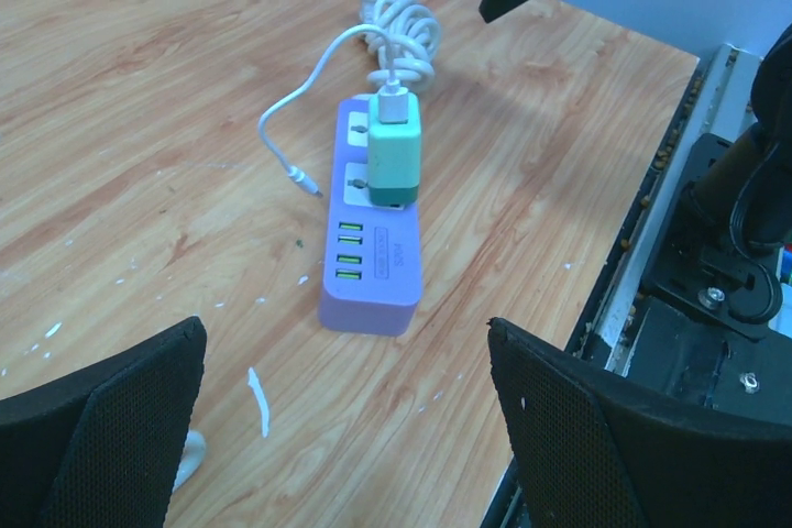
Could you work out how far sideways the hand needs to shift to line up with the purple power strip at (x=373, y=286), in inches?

Right 0.5 in

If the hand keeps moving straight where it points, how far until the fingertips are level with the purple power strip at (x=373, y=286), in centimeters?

6.0 cm

